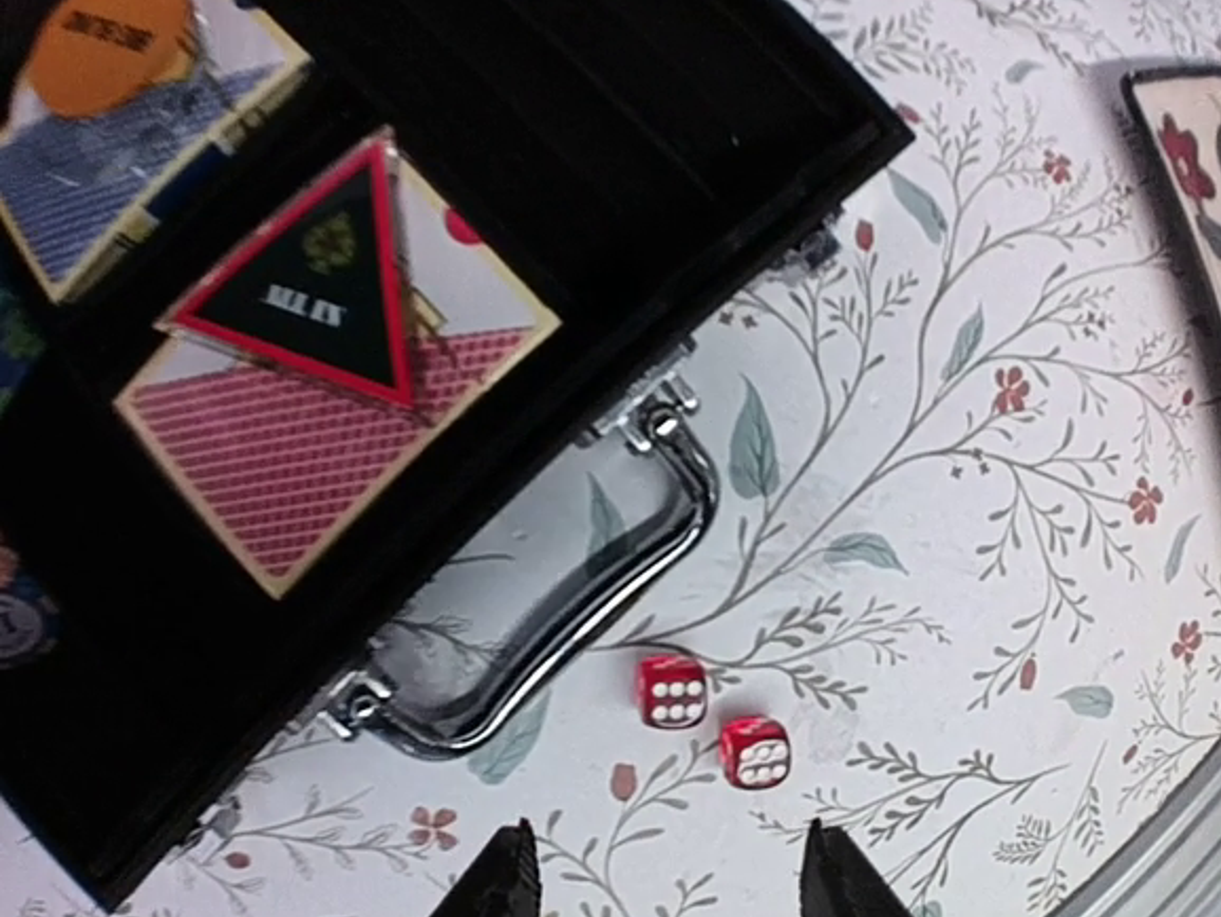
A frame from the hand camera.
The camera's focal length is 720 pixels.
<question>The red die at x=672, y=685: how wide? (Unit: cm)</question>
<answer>1.7</answer>
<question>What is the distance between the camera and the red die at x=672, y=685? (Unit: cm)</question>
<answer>17.1</answer>
